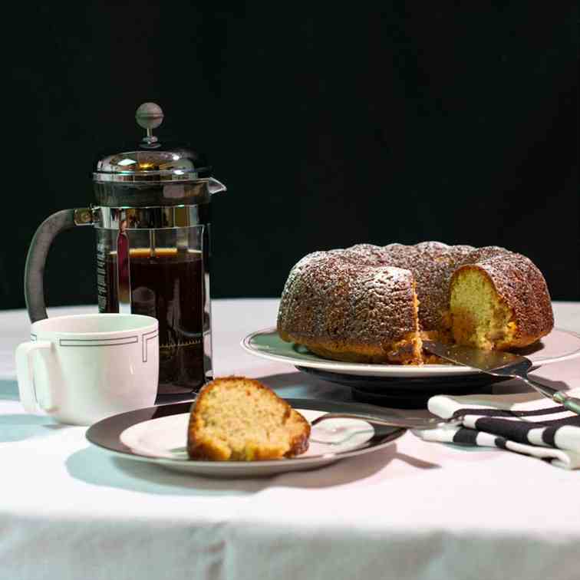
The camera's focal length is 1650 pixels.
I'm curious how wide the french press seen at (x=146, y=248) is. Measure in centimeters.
~15.1 cm
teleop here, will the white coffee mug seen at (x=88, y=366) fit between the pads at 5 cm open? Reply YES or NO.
NO
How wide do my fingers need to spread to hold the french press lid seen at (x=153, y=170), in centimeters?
~9.3 cm
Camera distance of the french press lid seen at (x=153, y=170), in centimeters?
~130.5 cm
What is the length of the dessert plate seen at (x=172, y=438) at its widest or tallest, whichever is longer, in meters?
~0.216 m
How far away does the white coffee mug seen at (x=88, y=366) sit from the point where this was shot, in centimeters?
~119.8 cm
